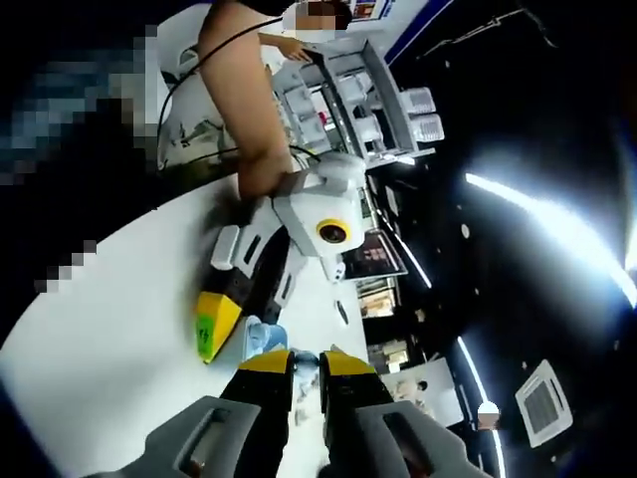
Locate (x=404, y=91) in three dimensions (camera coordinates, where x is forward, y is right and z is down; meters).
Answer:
(1.576, 0.993, -1.704)

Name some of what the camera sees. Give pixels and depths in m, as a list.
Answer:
- earbud (306,359): 0.115 m

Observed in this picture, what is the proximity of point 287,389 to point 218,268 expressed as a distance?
0.339 feet

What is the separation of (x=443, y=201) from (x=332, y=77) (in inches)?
104.43

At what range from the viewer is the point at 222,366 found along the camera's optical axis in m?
0.120

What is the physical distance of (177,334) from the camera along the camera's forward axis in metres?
0.111

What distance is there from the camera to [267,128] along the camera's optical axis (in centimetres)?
20.3

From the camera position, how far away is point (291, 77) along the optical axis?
150.5 cm

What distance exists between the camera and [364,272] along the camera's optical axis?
28.31 inches

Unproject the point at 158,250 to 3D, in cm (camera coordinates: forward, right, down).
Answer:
(11.6, -10.4, -0.1)

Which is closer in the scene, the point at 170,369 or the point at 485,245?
the point at 170,369

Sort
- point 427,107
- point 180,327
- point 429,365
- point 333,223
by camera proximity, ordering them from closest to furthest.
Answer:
1. point 180,327
2. point 333,223
3. point 427,107
4. point 429,365

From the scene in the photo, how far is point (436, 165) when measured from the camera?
2.815 m

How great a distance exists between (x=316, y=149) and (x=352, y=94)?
2.439ft

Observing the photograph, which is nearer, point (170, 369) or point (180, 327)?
point (170, 369)

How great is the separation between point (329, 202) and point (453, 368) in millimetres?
5386

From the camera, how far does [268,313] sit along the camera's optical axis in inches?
6.60

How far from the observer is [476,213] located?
2179mm
